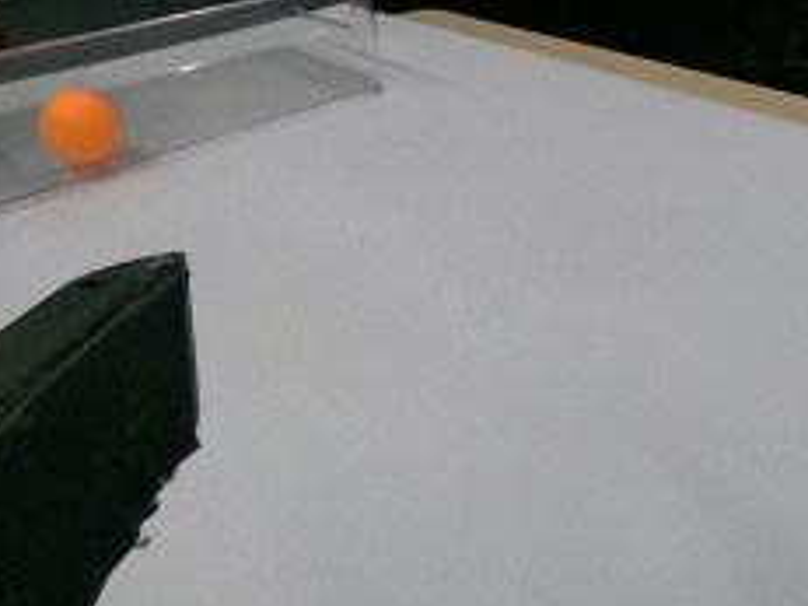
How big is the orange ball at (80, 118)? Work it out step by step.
Physical size ≈ 4.0 cm
Edges: (80, 89), (80, 162)
Size in the image = 162 - 89 = 73 px
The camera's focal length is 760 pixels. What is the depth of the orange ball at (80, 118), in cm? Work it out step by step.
Distance = focal length × physical size / size in the image = 760 × 4.0 / 73 = 41.6 cm
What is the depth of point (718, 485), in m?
0.218
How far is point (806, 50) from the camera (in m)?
1.735
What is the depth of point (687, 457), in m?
0.227
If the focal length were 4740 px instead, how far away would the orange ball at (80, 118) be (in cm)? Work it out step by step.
Distance = focal length × physical size / size in the image = 4740 × 4.0 / 73 = 259.7 cm
